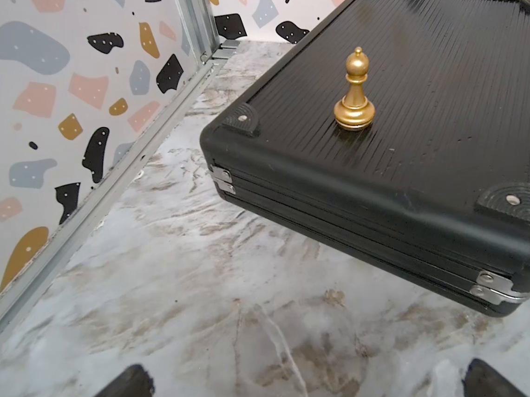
Q1. How much does the wrist need to advance for the fingertips to be even with the black case at (397, 192)? (in mm) A rough figure will do. Just the number.
A1. 80

Q2. Work out how much the end effector should move sideways and vertically to point at the black case at (397, 192). (in mm) A rough figure will do.
A2. right by 46, up by 20

